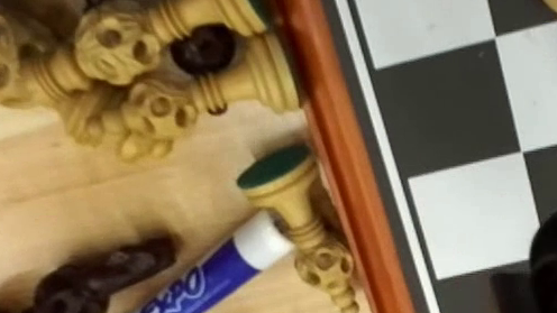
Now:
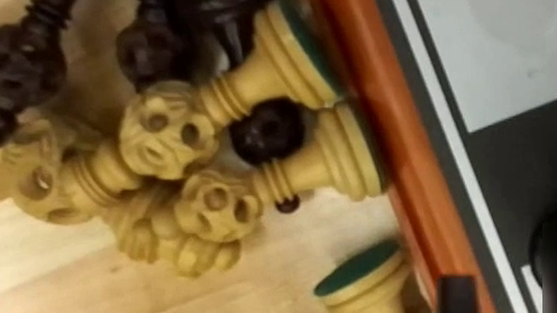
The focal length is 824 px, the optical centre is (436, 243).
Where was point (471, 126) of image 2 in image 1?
[377, 63]
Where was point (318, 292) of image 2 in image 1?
[240, 184]
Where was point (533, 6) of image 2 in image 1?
out of view
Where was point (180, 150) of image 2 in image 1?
[130, 64]
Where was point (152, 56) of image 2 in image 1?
out of view
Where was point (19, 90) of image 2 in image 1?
out of view
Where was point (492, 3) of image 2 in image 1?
out of view
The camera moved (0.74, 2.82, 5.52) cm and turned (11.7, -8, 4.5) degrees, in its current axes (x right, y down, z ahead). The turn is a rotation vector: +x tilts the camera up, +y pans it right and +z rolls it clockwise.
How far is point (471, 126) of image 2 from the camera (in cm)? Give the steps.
Match in image 1: (377, 63)
Lens distortion: small
Without the rotation = (377, 63) rotated by (-11.7, 8, -4.5) degrees = (485, 235)
Disparity in y = 235 − 126 = 109 px
Pixels from centre = 235 − 243 = -8 px
Depth = (focal length × move down − pixels from centre × move ahead) / disparity = (824 × 2.82 − (-8) × 5.52) / 109 = (2323.68 − (-44.16)) / 109 = 2367.84 / 109 = 21.7 cm
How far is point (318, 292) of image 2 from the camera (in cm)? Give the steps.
Match in image 1: (240, 184)
Lens distortion: small
Without the rotation = (240, 184) rotated by (-11.7, 8, -4.5) degrees = (360, 363)
Disparity in y = 363 − 292 = 71 px
Pixels from centre = 363 − 243 = 120 px
Depth = (focal length × move down − pixels from centre × move ahead) / disparity = (824 × 2.82 − 120 × 5.52) / 71 = (2323.68 − 662.4) / 71 = 1661.28 / 71 = 23.4 cm
